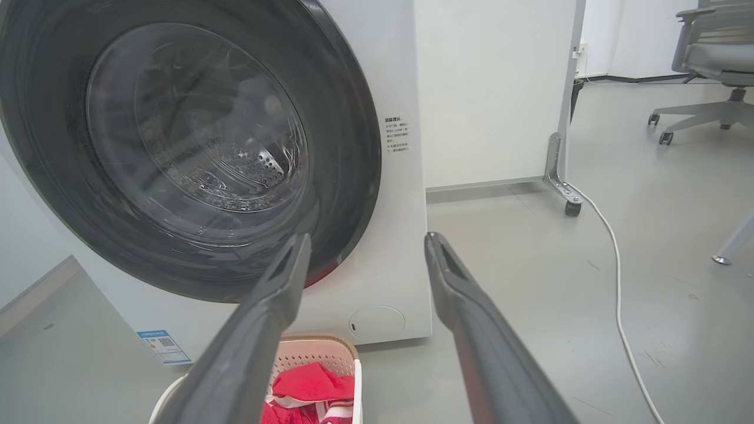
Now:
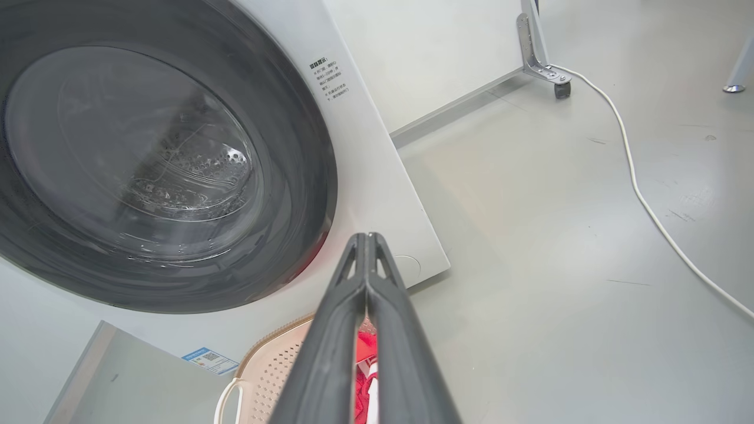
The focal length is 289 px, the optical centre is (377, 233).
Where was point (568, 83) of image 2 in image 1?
[579, 205]
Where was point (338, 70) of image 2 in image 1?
[406, 131]
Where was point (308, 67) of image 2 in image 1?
[384, 120]
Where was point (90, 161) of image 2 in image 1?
[147, 119]
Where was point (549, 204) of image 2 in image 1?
[538, 306]
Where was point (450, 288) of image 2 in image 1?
[424, 355]
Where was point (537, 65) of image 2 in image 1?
[556, 179]
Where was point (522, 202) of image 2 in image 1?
[513, 296]
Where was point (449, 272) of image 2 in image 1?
[428, 339]
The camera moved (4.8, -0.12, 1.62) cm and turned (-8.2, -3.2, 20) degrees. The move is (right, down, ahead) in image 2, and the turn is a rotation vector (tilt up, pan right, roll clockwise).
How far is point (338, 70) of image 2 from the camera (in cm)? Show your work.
In image 1: (406, 131)
Lens distortion: small
With the camera's turn undone = (406, 131) rotated by (8.2, 3.2, -20) degrees = (378, 75)
Disparity in x = 378 - 338 = 40 px
Pixels from centre = 378 - 377 = 1 px
Depth = (focal length × move right - pixels from centre × move ahead) / disparity = (289 × 4.8 - 1 × 1.62) / 40 = (1387.2 - 1.62) / 40 = 1385.58 / 40 = 34.6 cm
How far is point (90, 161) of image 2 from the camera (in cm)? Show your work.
In image 1: (147, 119)
Lens distortion: too large to triangulate
Depth ≈ 38.7 cm
